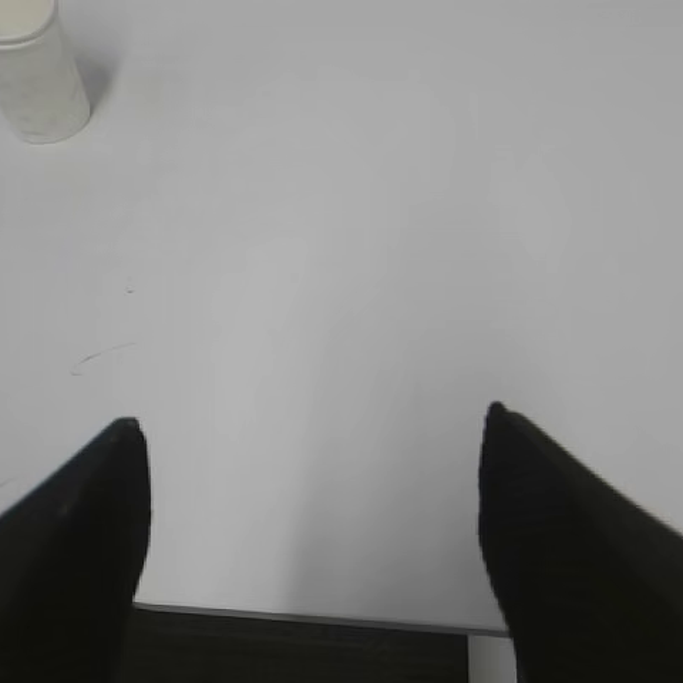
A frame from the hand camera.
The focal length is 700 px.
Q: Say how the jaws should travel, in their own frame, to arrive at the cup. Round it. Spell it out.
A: Left sixteen centimetres / up four centimetres / forward thirty-four centimetres
